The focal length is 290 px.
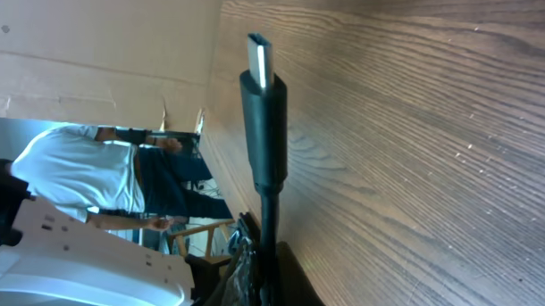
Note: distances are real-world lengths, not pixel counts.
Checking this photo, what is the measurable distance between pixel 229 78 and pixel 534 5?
0.575 metres

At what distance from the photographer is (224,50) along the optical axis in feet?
2.352

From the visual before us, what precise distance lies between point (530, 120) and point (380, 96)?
127mm

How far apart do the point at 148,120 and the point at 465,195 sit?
2.540 feet

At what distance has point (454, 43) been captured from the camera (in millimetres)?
227

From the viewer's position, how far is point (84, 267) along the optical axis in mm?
251

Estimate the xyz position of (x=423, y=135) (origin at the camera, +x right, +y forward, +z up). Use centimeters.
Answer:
(13.1, 24.8, 1.6)

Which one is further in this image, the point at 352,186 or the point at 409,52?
the point at 352,186

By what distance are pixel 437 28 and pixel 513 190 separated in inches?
5.51

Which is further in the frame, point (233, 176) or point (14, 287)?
point (233, 176)

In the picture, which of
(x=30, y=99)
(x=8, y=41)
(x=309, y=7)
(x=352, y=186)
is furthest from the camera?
(x=30, y=99)

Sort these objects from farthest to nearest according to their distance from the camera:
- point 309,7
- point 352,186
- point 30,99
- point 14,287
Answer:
point 30,99 > point 309,7 > point 352,186 > point 14,287

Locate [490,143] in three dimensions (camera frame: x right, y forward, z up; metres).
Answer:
(0.155, 0.204, 0.007)

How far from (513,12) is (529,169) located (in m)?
0.107

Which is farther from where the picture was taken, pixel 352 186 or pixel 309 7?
pixel 309 7

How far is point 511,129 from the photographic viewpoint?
0.632 feet

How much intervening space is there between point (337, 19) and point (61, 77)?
66.1 centimetres

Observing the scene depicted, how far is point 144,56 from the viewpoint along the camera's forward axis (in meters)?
0.729

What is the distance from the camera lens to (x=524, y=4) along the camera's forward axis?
7.40 inches

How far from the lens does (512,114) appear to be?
0.631 feet

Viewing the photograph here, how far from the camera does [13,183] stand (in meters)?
0.235

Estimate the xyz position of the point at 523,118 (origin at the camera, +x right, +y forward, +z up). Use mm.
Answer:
(165, 187, 23)

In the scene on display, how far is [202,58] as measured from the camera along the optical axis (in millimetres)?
790
